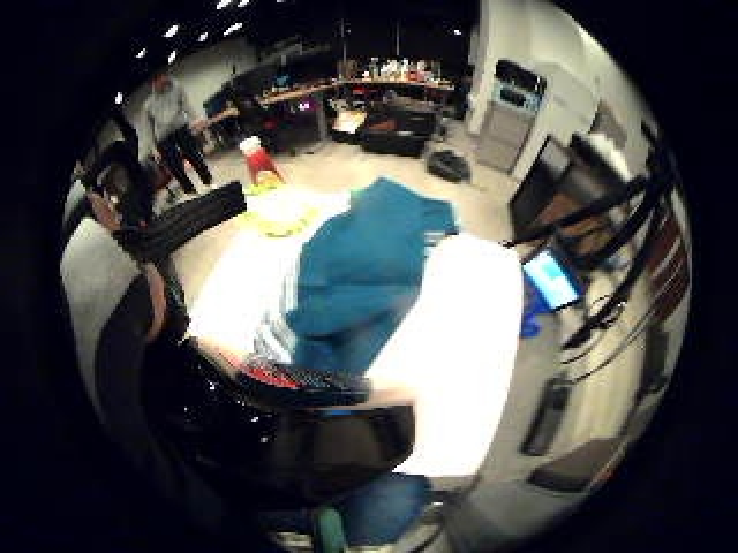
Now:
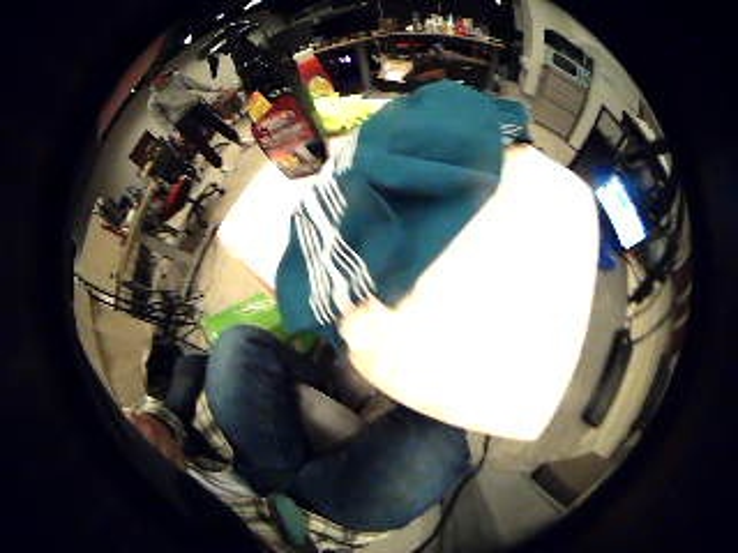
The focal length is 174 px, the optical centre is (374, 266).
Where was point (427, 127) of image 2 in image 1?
[356, 254]
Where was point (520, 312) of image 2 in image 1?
[435, 397]
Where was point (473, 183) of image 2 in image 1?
[393, 306]
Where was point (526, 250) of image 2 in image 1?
[441, 347]
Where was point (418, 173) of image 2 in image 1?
[344, 317]
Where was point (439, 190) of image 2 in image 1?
[363, 321]
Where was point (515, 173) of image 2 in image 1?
[438, 273]
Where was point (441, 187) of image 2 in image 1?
[364, 320]
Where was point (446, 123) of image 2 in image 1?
[372, 246]
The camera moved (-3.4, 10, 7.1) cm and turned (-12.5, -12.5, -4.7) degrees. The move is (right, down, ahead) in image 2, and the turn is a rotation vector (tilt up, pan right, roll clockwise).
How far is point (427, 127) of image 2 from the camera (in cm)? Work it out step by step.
In image 1: (356, 254)
Lens distortion: too large to triangulate
Depth: about 17.4 cm
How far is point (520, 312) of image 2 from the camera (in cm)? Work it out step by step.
In image 1: (435, 397)
Lens distortion: too large to triangulate
Depth: about 14.4 cm
